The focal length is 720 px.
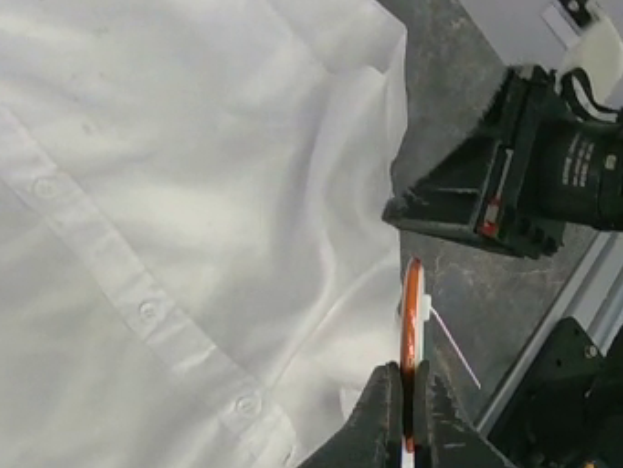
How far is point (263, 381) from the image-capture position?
0.404 meters

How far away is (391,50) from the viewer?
1.771ft

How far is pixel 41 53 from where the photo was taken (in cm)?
43.0

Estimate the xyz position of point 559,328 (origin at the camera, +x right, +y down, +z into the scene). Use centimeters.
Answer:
(20.7, 7.8, 57.2)

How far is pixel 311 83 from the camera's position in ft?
1.703

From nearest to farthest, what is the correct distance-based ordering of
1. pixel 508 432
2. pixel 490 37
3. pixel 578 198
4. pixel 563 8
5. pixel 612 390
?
pixel 578 198 < pixel 563 8 < pixel 612 390 < pixel 508 432 < pixel 490 37

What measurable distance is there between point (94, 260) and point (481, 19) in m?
0.454

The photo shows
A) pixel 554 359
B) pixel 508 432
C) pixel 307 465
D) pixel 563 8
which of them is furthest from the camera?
pixel 554 359

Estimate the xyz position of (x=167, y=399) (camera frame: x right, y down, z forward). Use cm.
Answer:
(-7.6, 8.9, 39.1)

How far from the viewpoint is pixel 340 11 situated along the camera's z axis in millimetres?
560

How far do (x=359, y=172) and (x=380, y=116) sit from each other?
42 millimetres

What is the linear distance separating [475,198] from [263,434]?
0.175 m

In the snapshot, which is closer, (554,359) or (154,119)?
(154,119)

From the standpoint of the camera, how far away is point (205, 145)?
46.1cm

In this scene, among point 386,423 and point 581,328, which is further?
point 581,328

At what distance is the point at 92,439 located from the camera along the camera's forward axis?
37.0 cm

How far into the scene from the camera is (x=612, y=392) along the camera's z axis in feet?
1.385

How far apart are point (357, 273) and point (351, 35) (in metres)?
0.193

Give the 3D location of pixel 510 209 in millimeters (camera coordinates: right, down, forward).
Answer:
(106, -13, 372)

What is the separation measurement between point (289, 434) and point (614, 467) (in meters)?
0.223

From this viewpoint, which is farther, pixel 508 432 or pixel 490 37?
pixel 490 37

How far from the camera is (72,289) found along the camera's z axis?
0.392m
